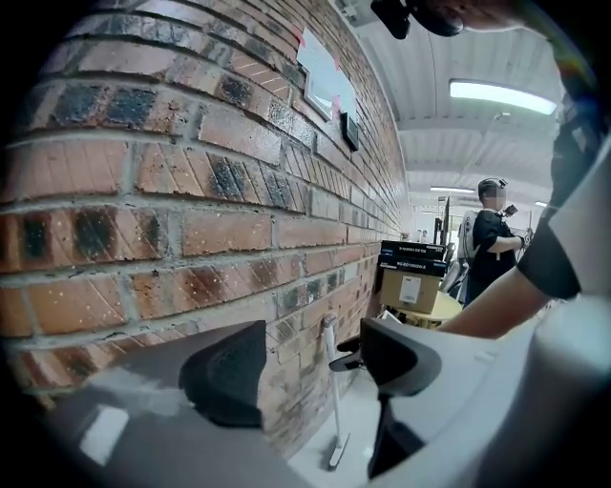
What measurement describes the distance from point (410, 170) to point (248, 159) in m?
3.734

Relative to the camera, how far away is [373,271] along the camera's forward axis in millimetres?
737

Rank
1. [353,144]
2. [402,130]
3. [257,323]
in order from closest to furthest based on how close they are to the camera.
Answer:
[257,323]
[353,144]
[402,130]

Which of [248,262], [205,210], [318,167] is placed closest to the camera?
[205,210]

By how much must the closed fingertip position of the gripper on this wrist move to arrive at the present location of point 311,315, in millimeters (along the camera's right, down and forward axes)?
(-4, 99, 196)

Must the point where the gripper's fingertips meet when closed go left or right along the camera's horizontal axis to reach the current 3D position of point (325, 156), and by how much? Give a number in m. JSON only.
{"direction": "right", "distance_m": 0.024}

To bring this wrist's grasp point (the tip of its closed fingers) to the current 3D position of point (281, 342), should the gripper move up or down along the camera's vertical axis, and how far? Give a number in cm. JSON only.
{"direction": "down", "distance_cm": 12.3}

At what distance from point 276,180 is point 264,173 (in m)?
0.020

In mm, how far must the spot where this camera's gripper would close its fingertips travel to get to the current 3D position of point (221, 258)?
121

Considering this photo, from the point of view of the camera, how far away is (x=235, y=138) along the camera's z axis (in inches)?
5.24

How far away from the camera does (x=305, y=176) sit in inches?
9.35

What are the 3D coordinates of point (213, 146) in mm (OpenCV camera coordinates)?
(-102, -109, 117)

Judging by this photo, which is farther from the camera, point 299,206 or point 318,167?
point 318,167

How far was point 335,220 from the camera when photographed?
33.6 cm

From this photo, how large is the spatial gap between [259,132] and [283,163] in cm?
5.5

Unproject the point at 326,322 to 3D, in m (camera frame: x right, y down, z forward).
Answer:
(0.044, 0.194, 0.350)

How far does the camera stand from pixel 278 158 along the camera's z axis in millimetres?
186

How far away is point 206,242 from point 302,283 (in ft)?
0.588

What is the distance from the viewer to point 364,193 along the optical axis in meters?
0.477

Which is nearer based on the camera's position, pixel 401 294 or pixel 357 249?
pixel 357 249

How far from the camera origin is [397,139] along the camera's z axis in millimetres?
1396

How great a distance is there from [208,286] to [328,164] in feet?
1.015

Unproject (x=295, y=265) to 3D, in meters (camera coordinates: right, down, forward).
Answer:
(-0.025, 0.030, 0.246)

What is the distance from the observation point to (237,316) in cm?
16.8

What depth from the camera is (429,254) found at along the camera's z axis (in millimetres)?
655

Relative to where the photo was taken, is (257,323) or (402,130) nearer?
(257,323)

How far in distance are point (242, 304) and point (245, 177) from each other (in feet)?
0.528
